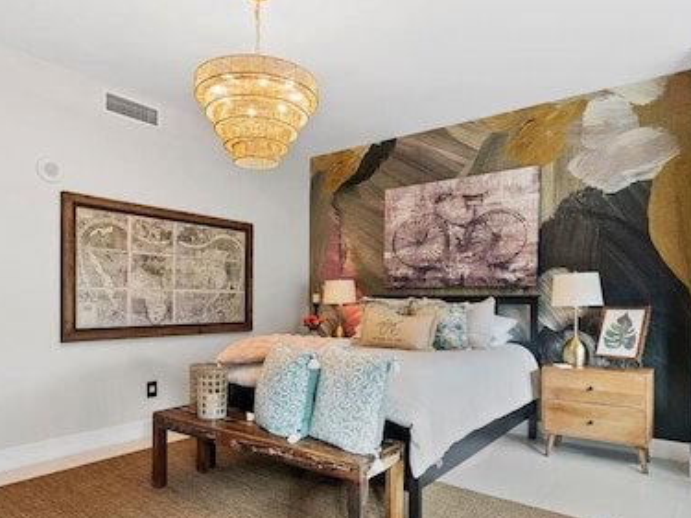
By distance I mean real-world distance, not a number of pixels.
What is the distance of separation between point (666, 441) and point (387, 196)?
10.1ft

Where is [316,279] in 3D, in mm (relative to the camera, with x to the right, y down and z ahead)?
(-329, 252, 5477)

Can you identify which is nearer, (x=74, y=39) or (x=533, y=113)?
(x=74, y=39)

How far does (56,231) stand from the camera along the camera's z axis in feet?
11.2

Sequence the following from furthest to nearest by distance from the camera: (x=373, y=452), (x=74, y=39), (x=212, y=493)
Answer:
(x=74, y=39) → (x=212, y=493) → (x=373, y=452)

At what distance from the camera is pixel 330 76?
3.62 m

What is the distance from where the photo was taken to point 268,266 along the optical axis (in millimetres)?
5059

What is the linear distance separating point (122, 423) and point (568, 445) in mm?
3468

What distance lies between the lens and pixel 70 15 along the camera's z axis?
290 cm

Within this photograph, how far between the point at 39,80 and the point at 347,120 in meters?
2.34

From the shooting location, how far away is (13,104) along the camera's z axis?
10.8ft

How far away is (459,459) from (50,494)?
7.53 feet

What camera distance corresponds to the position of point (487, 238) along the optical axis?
13.9ft

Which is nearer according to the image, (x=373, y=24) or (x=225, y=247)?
(x=373, y=24)

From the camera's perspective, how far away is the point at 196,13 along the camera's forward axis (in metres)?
2.86

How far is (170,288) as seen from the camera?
160 inches

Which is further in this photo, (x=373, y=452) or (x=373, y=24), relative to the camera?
(x=373, y=24)

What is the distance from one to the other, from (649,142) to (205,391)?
347cm

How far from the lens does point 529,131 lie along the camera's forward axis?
4.12 meters

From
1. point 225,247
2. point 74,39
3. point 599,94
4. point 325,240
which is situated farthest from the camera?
point 325,240

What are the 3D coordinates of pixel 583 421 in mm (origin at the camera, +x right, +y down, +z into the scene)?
(1648, 1133, 3274)

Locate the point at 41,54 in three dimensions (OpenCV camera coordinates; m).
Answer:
(-2.01, -1.33, 3.35)

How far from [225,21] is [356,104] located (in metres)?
1.42
